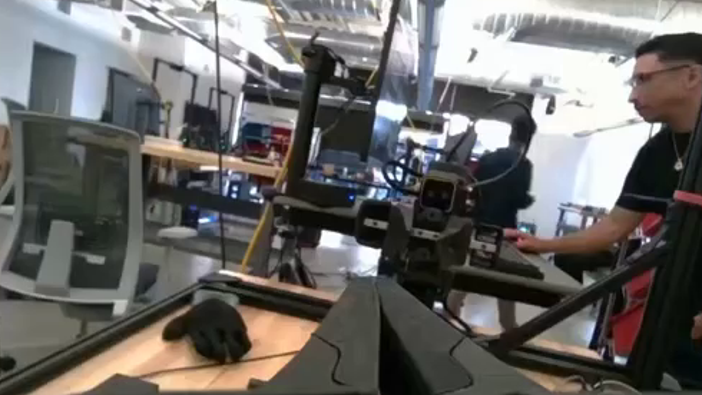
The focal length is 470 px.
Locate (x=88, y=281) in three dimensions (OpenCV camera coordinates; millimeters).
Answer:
(-1006, 320, 1717)

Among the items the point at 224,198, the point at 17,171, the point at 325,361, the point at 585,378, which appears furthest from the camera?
the point at 224,198

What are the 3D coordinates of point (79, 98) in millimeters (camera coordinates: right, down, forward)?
(-2956, -1081, 4990)

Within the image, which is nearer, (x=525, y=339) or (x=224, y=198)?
(x=525, y=339)

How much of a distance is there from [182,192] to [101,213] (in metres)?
1.822

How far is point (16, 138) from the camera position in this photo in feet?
5.517

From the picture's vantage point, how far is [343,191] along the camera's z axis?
119.2 centimetres

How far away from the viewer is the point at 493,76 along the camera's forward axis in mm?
4906

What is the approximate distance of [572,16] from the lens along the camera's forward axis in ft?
13.447

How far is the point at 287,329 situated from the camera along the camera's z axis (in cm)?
72.1

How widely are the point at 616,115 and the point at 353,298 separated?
552.7 cm

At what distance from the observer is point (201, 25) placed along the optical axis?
5.156 meters

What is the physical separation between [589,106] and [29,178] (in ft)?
16.218

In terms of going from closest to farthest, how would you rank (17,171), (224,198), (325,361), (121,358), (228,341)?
(325,361)
(121,358)
(228,341)
(17,171)
(224,198)

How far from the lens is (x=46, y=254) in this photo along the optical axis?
1.690m

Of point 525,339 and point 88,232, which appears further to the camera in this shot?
point 88,232

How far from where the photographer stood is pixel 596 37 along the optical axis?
4.152 m

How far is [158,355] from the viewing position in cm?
56.0

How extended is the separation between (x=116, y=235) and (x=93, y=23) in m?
4.321

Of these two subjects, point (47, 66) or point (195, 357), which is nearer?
point (195, 357)

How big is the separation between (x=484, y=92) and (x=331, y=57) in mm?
3993

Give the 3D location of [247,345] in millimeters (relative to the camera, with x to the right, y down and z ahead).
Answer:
(-139, 198, 603)

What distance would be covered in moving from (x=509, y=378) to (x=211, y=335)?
59.9 cm
